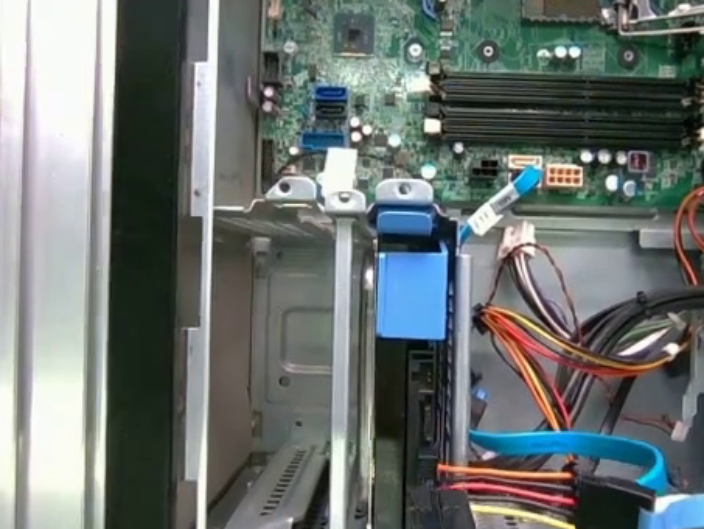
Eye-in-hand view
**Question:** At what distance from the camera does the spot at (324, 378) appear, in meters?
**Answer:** Maybe 0.34 meters.

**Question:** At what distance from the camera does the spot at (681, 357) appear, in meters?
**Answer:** Maybe 0.33 meters.

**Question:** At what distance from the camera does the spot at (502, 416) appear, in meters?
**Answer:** Maybe 0.33 meters.

